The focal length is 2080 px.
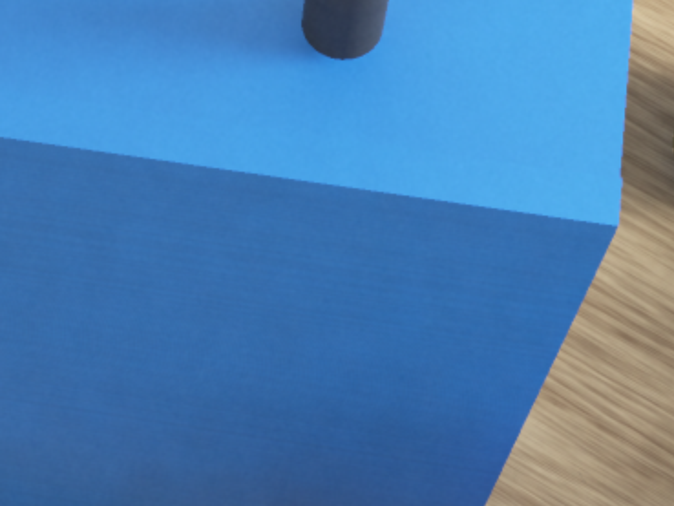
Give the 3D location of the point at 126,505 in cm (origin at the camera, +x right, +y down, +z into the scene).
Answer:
(-8.2, 9.9, 81.1)

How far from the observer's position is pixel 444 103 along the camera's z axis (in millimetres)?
542

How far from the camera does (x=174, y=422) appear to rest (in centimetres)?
71.4

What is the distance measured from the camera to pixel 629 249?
2.972 ft

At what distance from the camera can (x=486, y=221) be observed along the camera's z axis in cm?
53.8

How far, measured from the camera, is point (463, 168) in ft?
1.753

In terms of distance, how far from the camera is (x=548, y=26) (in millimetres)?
554

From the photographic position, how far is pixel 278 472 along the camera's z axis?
0.748 metres

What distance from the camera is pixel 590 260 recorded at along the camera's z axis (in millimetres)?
552

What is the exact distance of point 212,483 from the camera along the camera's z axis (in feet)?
2.528
